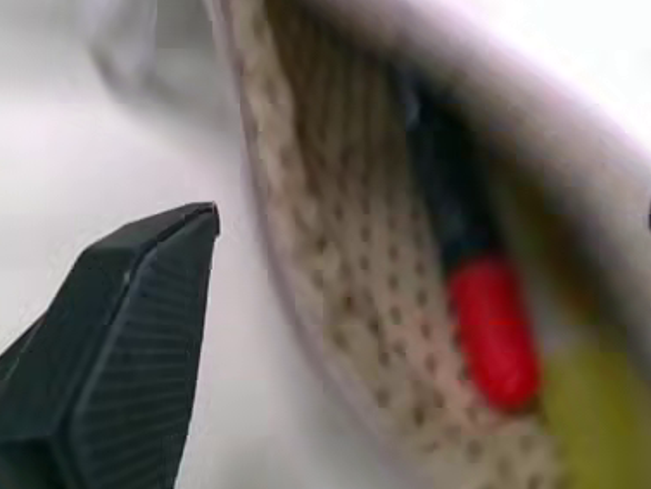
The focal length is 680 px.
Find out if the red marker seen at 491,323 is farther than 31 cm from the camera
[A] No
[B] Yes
A
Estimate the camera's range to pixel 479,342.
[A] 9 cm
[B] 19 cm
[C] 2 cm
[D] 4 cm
B
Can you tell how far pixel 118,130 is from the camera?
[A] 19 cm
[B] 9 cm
A
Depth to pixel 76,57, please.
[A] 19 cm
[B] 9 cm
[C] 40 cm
A
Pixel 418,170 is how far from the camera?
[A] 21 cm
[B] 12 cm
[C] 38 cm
A
